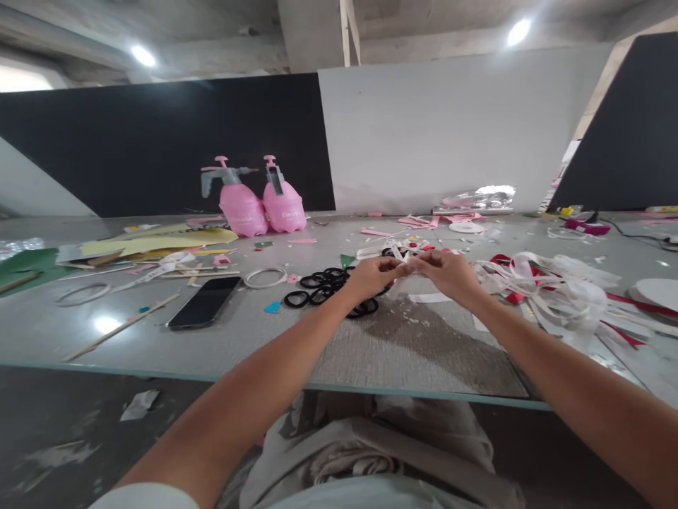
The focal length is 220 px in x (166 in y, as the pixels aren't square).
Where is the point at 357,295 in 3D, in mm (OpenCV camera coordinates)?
(29, 80, 328)

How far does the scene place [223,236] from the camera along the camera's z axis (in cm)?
85.3

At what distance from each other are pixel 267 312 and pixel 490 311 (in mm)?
363

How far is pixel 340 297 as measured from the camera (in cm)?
32.2

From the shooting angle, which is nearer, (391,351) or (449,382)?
(449,382)

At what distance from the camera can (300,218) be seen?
826mm

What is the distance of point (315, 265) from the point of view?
57.4 cm

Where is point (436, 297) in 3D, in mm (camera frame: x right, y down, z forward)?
(191, 112, 422)

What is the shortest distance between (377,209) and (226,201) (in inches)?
22.90

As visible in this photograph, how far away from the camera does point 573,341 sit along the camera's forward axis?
0.29m

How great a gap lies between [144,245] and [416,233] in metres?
0.92

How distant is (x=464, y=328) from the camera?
33.7cm

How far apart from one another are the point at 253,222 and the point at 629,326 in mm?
928

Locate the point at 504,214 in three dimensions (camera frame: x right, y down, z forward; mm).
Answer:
(702, -224, 884)

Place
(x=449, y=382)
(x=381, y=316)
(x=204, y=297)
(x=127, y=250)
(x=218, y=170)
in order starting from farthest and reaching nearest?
(x=127, y=250)
(x=218, y=170)
(x=204, y=297)
(x=381, y=316)
(x=449, y=382)

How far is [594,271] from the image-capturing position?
1.277 ft

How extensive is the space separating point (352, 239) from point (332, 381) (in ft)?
1.74

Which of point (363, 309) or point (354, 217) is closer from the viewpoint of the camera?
point (363, 309)

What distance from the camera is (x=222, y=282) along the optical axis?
510 millimetres

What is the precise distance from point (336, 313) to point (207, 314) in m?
0.27

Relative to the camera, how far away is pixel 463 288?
0.30m

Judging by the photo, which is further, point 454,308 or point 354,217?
point 354,217

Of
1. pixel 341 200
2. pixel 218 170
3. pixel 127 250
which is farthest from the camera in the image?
pixel 341 200
